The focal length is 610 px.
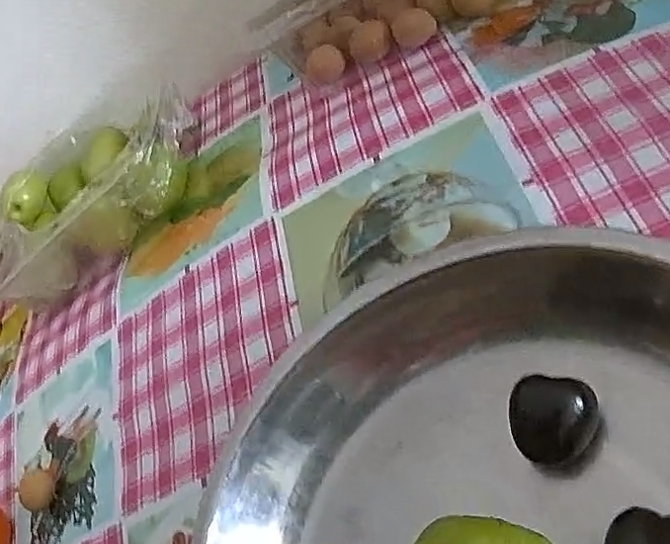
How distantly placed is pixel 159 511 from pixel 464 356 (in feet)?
0.54

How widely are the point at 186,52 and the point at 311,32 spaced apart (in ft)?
0.53

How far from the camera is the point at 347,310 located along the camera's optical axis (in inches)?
8.65

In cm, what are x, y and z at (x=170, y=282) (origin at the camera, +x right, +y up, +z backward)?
(-9.7, -0.2, -35.0)

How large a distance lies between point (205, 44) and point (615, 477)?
42.8 centimetres

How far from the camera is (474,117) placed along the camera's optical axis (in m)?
0.29

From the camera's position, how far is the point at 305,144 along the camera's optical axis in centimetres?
34.6

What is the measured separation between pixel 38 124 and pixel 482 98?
0.38 metres

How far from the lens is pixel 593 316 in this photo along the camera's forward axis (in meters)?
0.19

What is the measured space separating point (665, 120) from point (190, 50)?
0.36 metres

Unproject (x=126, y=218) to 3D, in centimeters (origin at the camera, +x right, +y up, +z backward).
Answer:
(-13.6, 4.0, -38.0)

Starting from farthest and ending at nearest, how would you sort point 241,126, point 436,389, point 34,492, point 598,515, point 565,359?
point 241,126 → point 34,492 → point 436,389 → point 565,359 → point 598,515

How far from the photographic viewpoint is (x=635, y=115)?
242 millimetres

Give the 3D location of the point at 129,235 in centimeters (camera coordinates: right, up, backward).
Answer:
(-13.7, 2.9, -39.1)

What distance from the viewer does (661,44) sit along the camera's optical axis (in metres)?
0.26

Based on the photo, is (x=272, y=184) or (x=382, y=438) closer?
(x=382, y=438)

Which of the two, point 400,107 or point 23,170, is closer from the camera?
point 400,107

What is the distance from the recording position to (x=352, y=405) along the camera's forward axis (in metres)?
0.23

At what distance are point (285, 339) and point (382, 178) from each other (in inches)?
3.59

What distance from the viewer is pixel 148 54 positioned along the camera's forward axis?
45.6 cm

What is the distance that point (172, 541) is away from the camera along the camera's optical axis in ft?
0.83

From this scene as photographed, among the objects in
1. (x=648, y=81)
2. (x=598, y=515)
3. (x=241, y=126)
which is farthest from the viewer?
(x=241, y=126)
